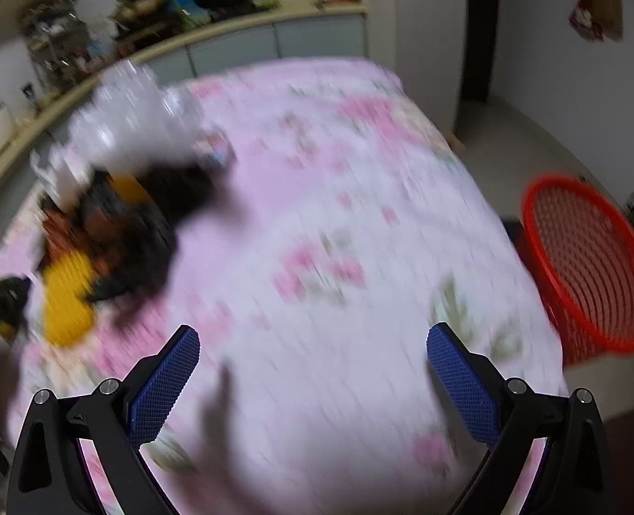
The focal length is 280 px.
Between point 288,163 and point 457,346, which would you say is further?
point 288,163

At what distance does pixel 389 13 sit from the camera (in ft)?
2.244

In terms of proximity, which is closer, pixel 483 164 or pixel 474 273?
pixel 474 273

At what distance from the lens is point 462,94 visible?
1787 mm

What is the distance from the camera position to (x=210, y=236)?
18.8 centimetres

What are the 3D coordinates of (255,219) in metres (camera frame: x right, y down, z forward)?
(-0.042, -0.026, 0.192)

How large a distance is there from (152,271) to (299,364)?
0.108m

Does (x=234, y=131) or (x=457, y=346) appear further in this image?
(x=234, y=131)

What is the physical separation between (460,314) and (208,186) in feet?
0.687

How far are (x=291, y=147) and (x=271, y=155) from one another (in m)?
0.020

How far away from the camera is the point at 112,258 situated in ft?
0.492

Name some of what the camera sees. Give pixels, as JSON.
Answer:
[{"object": "red basket", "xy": [590, 270]}]

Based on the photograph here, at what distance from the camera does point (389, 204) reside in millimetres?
182

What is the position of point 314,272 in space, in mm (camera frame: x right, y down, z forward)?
(-1, 8, 158)

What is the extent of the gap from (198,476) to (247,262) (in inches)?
4.98

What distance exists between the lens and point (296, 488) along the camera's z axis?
9.1cm

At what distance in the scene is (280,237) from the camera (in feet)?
0.582

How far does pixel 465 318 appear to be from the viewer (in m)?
0.130
